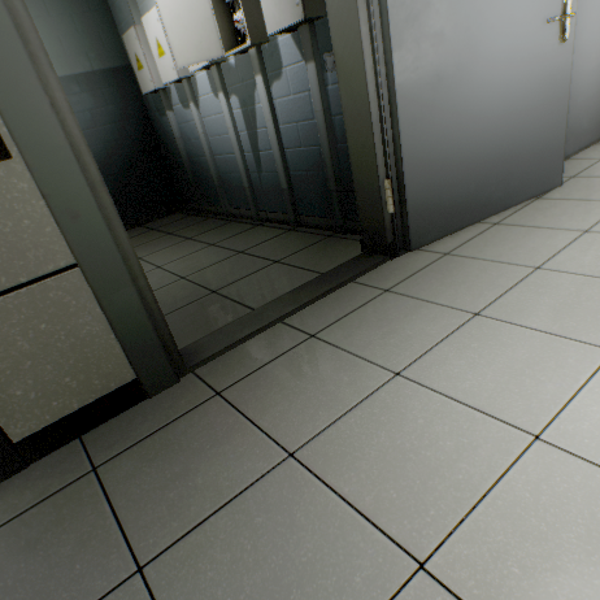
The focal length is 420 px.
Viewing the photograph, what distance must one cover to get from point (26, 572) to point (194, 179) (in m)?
4.26

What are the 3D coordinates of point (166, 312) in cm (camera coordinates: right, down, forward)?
(-81, 9, 253)

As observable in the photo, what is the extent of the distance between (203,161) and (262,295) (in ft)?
8.51

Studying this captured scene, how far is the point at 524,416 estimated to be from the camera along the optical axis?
1.19 meters

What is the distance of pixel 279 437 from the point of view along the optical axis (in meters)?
1.34

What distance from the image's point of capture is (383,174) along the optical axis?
229 cm

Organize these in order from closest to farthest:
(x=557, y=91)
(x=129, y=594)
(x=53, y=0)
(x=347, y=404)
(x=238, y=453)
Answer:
(x=129, y=594), (x=238, y=453), (x=347, y=404), (x=557, y=91), (x=53, y=0)

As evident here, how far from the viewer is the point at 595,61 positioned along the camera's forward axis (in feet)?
11.1

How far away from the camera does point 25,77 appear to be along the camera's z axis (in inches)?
50.8

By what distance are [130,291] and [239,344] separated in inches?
22.4

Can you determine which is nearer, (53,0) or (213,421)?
(213,421)

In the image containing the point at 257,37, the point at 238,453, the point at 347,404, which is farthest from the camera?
the point at 257,37

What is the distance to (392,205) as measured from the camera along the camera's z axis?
2.34 m

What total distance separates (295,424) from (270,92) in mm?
2603

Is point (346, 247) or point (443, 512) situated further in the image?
point (346, 247)

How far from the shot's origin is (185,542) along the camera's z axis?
1059 millimetres

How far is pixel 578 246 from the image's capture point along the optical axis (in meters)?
2.09

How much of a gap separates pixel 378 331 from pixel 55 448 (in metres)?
1.36

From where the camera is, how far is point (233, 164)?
4.01m

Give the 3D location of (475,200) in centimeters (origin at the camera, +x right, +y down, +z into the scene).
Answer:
(105, -58, 254)

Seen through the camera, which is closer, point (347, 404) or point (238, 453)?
point (238, 453)

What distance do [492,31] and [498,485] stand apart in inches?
89.1

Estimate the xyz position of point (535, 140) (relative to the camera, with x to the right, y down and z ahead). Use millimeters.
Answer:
(1444, -960, 2630)
